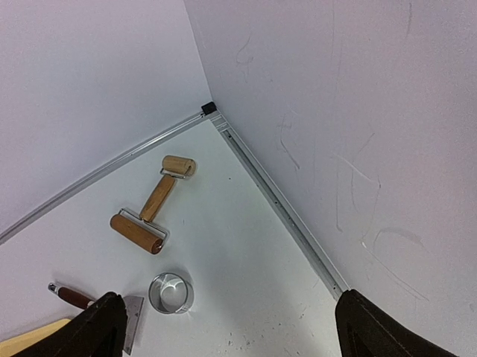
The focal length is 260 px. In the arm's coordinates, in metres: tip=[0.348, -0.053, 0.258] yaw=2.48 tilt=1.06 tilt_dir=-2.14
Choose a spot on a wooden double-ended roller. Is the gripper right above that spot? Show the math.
Wooden double-ended roller: at (151, 206)
Spot straight below the gripper: (268, 322)
Offset right in the picture ≈ -0.183 m
Offset up in the picture ≈ 0.187 m
Picture right, in the arm's axes = (cos(yaw), sin(yaw)) = (cos(2.48), sin(2.48)) = (-0.789, 0.614)
Picture up, in the arm's axes = (-sin(yaw), cos(yaw)) = (-0.614, -0.789)
Move = offset right * picture right + offset up * picture up = -0.183 * (-0.789, 0.614) + 0.187 * (-0.614, -0.789) = (0.030, -0.260) m
Goal = tip + move = (0.348, -0.053) + (0.030, -0.260) = (0.378, -0.313) m
Distance to move = sqrt(0.030^2 + (-0.260)^2) = 0.262 m
Lined up (within 0.02 m)? 0.262 >= 0.02, so no
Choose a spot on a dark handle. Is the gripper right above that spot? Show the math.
Dark handle: at (73, 297)
Spot straight below the gripper: (268, 322)
Offset right in the picture ≈ -0.321 m
Offset up in the picture ≈ 0.019 m
Picture right, in the arm's axes = (cos(yaw), sin(yaw)) = (cos(2.48), sin(2.48)) = (-0.789, 0.614)
Picture up, in the arm's axes = (-sin(yaw), cos(yaw)) = (-0.614, -0.789)
Move = offset right * picture right + offset up * picture up = -0.321 * (-0.789, 0.614) + 0.019 * (-0.614, -0.789) = (0.242, -0.212) m
Goal = tip + move = (0.348, -0.053) + (0.242, -0.212) = (0.590, -0.265) m
Distance to move = sqrt(0.242^2 + (-0.212)^2) = 0.322 m
Lined up (within 0.02 m)? 0.322 >= 0.02, so no
